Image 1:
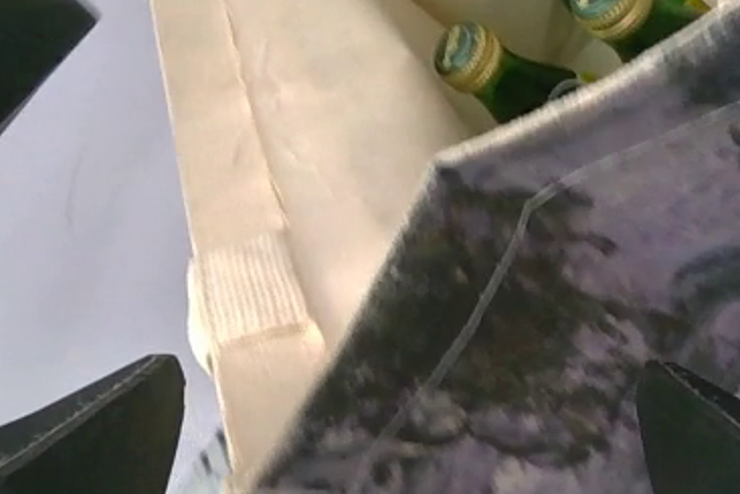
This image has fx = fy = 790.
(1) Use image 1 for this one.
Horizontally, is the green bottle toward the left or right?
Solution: right
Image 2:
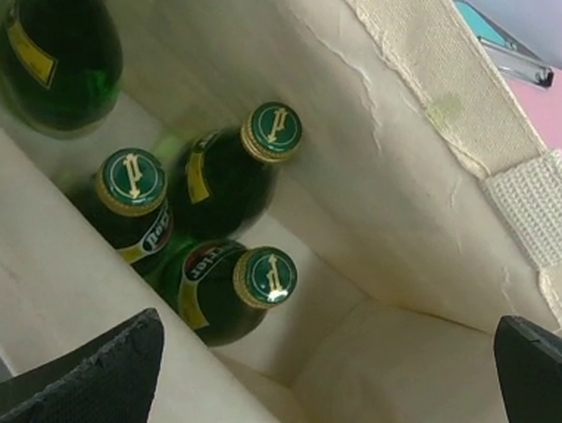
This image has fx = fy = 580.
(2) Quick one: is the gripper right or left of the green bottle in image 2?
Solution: right
